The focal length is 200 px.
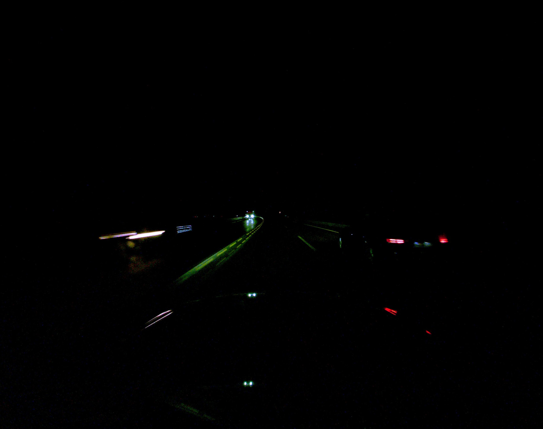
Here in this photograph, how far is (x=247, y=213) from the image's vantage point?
7506 cm

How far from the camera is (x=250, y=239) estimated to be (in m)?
12.8

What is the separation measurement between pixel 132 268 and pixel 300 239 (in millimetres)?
8838

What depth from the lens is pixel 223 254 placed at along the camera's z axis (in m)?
6.39

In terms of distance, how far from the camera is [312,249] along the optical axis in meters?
8.78

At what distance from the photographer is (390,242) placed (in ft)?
16.4

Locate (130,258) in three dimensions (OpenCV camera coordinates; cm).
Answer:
(-543, 166, 761)

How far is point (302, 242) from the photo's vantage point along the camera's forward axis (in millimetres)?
11035

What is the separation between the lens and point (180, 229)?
1166 centimetres

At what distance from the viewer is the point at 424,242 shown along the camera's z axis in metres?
4.26

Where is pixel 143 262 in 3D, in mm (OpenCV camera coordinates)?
(-4386, 1629, 6760)

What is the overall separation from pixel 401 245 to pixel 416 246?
41 cm

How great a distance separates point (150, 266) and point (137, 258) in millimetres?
1654

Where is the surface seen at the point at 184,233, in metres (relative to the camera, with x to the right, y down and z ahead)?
(-5.48, 1.22, 12.22)

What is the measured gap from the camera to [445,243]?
4175 mm

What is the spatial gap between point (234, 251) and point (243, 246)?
82.1 inches
